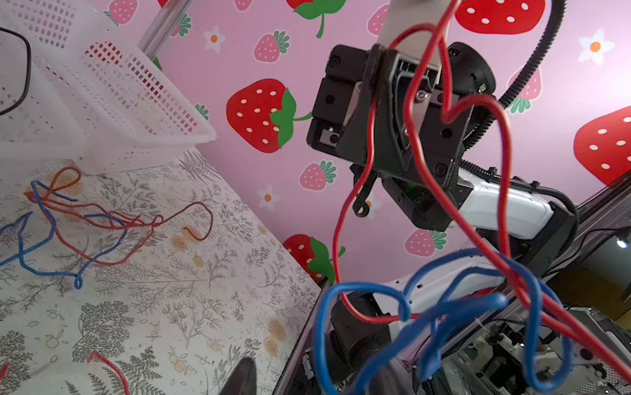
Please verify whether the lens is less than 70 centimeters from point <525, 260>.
yes
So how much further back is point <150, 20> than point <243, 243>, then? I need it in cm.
approximately 16.3 centimeters
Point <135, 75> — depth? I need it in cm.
approximately 62.2 centimeters
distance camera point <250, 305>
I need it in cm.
approximately 52.1 centimeters
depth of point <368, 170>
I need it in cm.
approximately 19.8 centimeters
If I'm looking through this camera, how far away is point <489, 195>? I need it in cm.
approximately 37.8 centimeters
